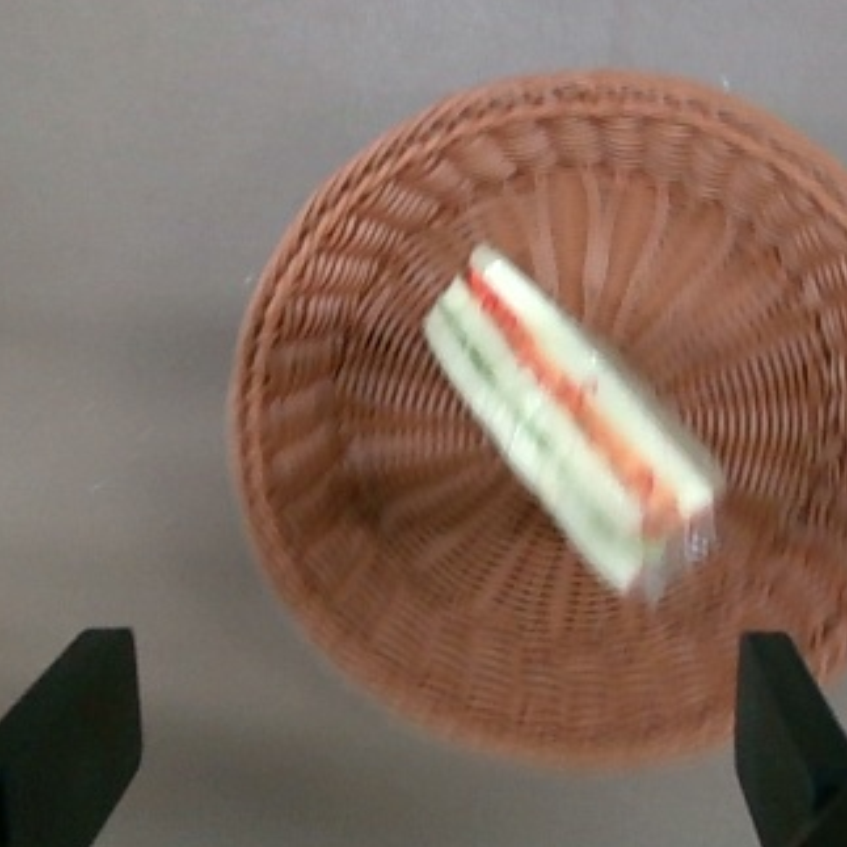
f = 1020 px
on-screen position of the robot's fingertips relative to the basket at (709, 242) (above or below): below
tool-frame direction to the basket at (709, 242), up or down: up
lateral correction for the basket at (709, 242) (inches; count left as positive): -3.7
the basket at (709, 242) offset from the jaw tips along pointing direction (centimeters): 28.6
